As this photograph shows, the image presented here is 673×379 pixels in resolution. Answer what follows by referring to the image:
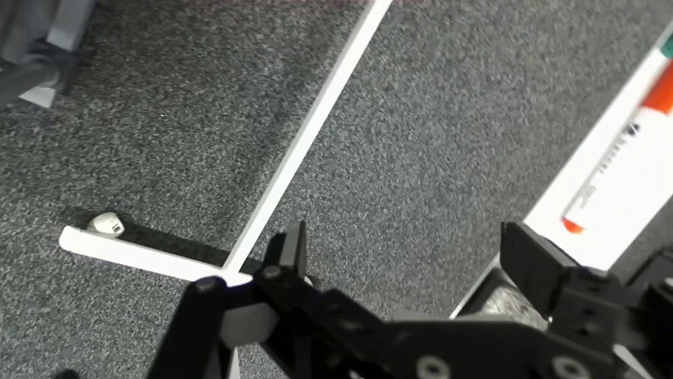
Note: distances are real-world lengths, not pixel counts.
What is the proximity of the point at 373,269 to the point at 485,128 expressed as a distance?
2.077ft

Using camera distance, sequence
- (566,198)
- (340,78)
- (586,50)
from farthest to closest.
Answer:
(586,50) → (340,78) → (566,198)

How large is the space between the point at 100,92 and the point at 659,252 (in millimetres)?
2660

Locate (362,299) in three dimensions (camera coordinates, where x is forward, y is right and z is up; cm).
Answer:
(137.6, 12.0, -42.3)

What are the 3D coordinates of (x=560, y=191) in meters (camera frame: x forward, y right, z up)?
(0.256, 0.163, -0.002)

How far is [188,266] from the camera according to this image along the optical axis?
3.179 ft

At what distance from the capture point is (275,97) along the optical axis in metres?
0.947

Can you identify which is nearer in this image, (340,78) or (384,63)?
(340,78)

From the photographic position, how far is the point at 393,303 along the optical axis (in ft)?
4.730

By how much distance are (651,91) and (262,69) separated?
0.806 metres

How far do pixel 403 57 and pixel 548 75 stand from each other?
22.24 inches

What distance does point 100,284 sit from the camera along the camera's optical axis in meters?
1.010

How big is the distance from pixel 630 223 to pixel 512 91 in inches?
41.70

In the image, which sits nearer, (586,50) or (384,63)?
(384,63)

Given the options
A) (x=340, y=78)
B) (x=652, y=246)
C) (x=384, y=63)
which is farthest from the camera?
(x=652, y=246)

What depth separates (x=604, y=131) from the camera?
0.244 meters

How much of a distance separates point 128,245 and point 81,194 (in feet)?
0.561

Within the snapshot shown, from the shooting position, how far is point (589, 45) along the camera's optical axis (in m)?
1.216

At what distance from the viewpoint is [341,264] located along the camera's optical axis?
1.266 metres

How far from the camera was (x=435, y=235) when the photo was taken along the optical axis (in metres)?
1.358

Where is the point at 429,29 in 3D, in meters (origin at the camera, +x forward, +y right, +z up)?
(1.008, 0.277, 0.448)

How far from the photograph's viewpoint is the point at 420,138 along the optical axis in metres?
1.152
